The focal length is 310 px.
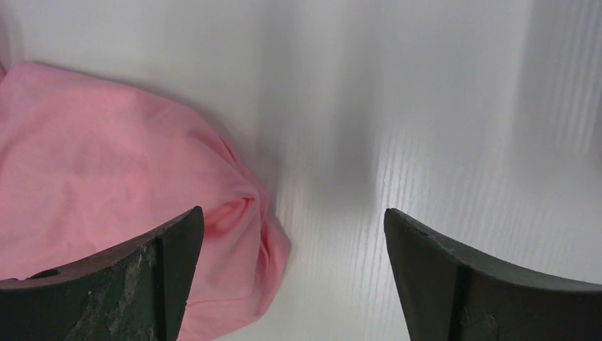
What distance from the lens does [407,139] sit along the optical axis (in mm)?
199

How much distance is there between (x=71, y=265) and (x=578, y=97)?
0.872 feet

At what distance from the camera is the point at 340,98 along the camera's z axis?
19.7 cm

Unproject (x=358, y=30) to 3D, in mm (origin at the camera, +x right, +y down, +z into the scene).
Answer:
(35, -89, 190)

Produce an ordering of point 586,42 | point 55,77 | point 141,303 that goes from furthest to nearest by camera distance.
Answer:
point 55,77 > point 586,42 > point 141,303

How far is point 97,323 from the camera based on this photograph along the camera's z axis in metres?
0.070

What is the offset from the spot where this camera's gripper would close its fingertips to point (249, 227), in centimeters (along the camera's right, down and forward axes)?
(-2.7, 1.3, 3.6)

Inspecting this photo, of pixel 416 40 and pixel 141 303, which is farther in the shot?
pixel 416 40

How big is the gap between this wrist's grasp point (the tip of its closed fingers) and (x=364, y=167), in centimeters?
7.5

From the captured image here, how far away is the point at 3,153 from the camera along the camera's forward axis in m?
0.205

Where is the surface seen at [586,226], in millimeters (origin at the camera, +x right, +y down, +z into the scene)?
(188, 36, 199)

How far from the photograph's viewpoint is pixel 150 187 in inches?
7.52

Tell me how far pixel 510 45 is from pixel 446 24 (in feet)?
0.136

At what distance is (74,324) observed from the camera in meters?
0.062

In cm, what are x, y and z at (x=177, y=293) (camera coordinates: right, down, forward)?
(-4.7, 4.5, 11.4)

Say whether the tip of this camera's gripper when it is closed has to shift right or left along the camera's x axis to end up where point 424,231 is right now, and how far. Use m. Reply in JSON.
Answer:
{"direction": "right", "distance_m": 0.048}

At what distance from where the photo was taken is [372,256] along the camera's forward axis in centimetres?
21.3

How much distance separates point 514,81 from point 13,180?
336 millimetres

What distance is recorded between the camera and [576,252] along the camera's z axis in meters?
0.203

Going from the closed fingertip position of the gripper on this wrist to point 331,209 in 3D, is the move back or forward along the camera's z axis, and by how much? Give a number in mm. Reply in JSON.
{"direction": "forward", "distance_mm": 61}

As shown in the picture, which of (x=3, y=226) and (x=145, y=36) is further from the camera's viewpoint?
(x=3, y=226)

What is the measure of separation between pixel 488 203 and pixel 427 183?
42 mm

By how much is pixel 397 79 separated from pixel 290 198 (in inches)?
4.10

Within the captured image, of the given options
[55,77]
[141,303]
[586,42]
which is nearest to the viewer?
[141,303]

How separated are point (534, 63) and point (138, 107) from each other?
0.248 m

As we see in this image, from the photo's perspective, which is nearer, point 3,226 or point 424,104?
point 424,104

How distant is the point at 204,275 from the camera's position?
185mm
